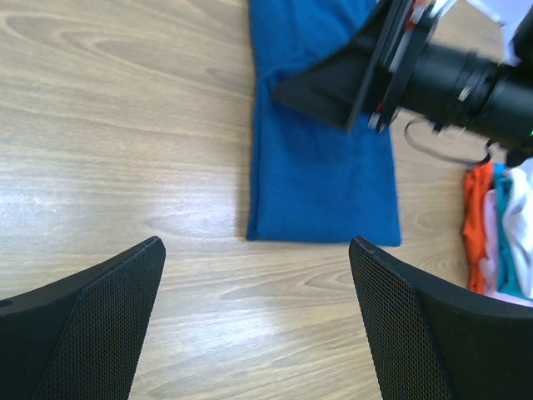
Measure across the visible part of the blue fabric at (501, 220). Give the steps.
Actual span: about 21.3 cm
Opposite edges: (494, 162), (512, 295)
Apparent span = sqrt((512 - 494)^2 + (295 - 162)^2) = 134 px
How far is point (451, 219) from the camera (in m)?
0.520
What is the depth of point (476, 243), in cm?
51.2
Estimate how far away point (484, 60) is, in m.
0.238
